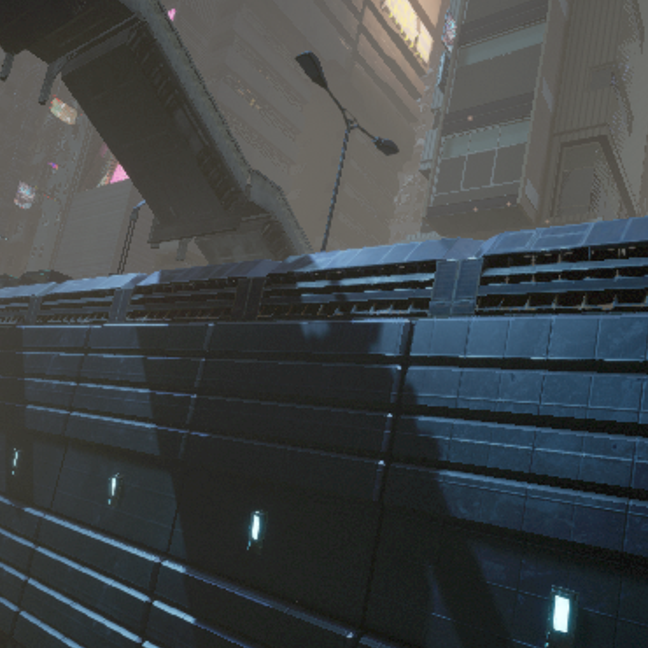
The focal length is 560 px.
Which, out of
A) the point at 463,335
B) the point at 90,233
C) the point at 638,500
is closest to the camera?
the point at 638,500

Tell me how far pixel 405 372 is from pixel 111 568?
959cm

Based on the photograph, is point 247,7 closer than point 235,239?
No

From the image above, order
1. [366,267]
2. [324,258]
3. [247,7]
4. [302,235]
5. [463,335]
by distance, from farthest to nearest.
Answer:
[247,7], [302,235], [324,258], [366,267], [463,335]

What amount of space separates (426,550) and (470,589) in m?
1.03

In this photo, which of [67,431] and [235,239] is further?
[235,239]

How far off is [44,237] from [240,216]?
41226 millimetres

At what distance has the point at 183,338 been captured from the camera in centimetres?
1548

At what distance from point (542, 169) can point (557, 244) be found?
24.3m

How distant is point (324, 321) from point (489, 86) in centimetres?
2724

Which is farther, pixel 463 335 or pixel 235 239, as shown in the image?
pixel 235 239

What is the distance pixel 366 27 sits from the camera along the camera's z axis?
61.1 meters

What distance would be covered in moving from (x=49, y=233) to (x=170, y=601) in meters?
49.9

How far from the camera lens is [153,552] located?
553 inches

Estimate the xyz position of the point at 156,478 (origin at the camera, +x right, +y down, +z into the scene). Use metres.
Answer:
(-4.29, 4.10, 14.70)

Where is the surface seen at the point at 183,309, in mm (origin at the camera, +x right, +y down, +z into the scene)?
(-3922, -301, 16771)

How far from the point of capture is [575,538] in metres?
7.61

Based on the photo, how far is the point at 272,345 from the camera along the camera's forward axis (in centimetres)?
1317

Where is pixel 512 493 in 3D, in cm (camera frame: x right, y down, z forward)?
(304, 272, 845)

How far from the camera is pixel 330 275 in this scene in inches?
535

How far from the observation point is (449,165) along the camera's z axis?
34.0 m

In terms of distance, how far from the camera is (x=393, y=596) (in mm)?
9371

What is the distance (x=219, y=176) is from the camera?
70.1 ft
